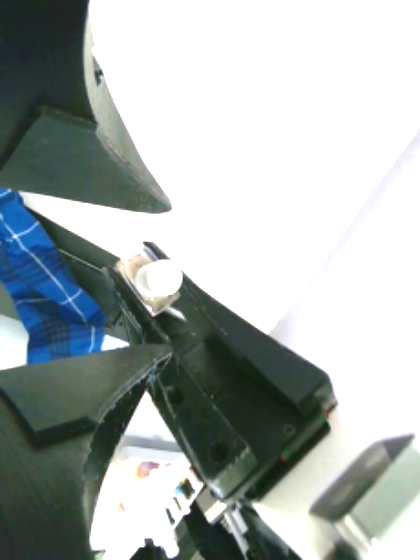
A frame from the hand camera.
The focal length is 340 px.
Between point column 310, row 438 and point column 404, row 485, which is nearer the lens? Should be point column 404, row 485.
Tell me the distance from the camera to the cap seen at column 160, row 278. The camera is 17.4 cm from the cap seen at column 160, row 278.
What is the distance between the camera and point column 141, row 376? Maybe 10.5 cm.
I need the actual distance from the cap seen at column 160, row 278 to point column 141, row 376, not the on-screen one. Approximately 7.5 cm.
